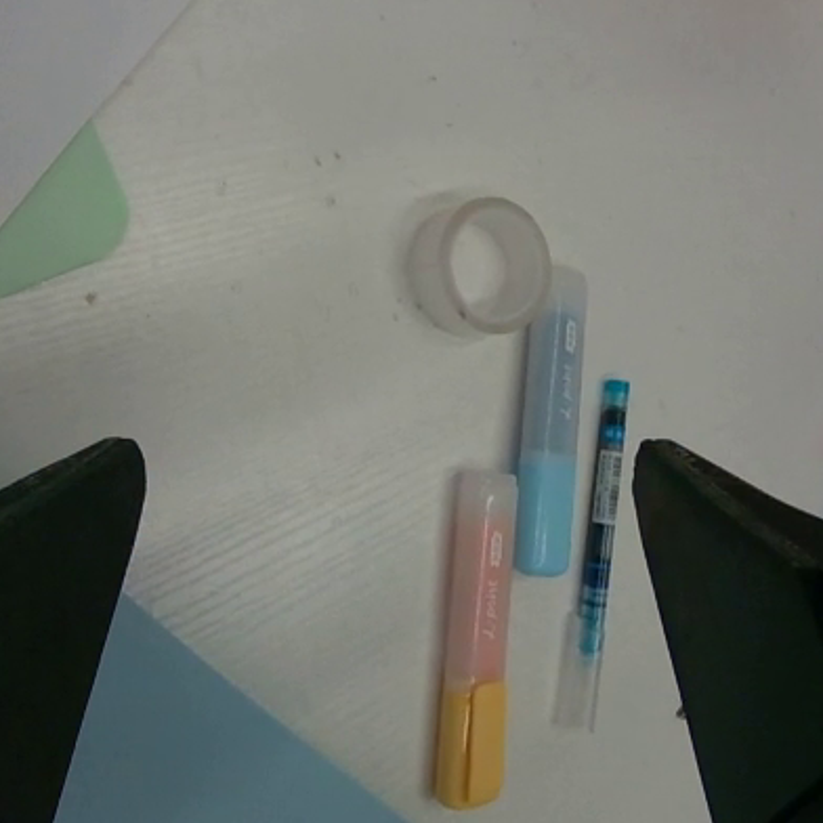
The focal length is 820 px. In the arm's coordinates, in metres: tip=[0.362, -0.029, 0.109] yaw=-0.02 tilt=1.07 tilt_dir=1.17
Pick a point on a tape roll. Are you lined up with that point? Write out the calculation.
Tape roll: pixel (511, 305)
Where the gripper would land, going straight down: (184, 447)
Offset right in the image ≈ 0.119 m
Offset up in the image ≈ 0.049 m
Image right, in the arm's axes = (cos(yaw), sin(yaw)) = (cos(-0.02), sin(-0.02)) = (1.000, -0.020)
Image up, in the arm's axes = (-sin(yaw), cos(yaw)) = (0.020, 1.000)
Move = offset right · image right + offset up · image up = 0.119 · (1.000, -0.020) + 0.049 · (0.020, 1.000) = (0.120, 0.047) m
Goal = tip + move = (0.362, -0.029) + (0.120, 0.047) = (0.482, 0.018) m
Length of the move = √(0.120² + 0.047²) = 0.129 m
Lined up (within 0.02 m)? 0.129 ≥ 0.02, so no
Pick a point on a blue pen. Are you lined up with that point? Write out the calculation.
Blue pen: pixel (576, 708)
Where the gripper would land, going straight down: (184, 447)
Offset right in the image ≈ 0.163 m
Offset up in the image ≈ -0.110 m
Image right, in the arm's axes = (cos(yaw), sin(yaw)) = (cos(-0.02), sin(-0.02)) = (1.000, -0.020)
Image up, in the arm's axes = (-sin(yaw), cos(yaw)) = (0.020, 1.000)
Move = offset right · image right + offset up · image up = 0.163 · (1.000, -0.020) + (-0.110) · (0.020, 1.000) = (0.161, -0.113) m
Goal = tip + move = (0.362, -0.029) + (0.161, -0.113) = (0.523, -0.142) m
Length of the move = √(0.161² + (-0.113)²) = 0.197 m
Lined up (within 0.02 m)? 0.197 ≥ 0.02, so no
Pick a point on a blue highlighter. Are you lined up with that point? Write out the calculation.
Blue highlighter: pixel (544, 523)
Where the gripper would land, going straight down: (184, 447)
Offset right in the image ≈ 0.131 m
Offset up in the image ≈ -0.031 m
Image right, in the arm's axes = (cos(yaw), sin(yaw)) = (cos(-0.02), sin(-0.02)) = (1.000, -0.020)
Image up, in the arm's axes = (-sin(yaw), cos(yaw)) = (0.020, 1.000)
Move = offset right · image right + offset up · image up = 0.131 · (1.000, -0.020) + (-0.031) · (0.020, 1.000) = (0.130, -0.034) m
Goal = tip + move = (0.362, -0.029) + (0.130, -0.034) = (0.492, -0.063) m
Length of the move = √(0.130² + (-0.034)²) = 0.134 m
Lined up (within 0.02 m)? 0.134 ≥ 0.02, so no
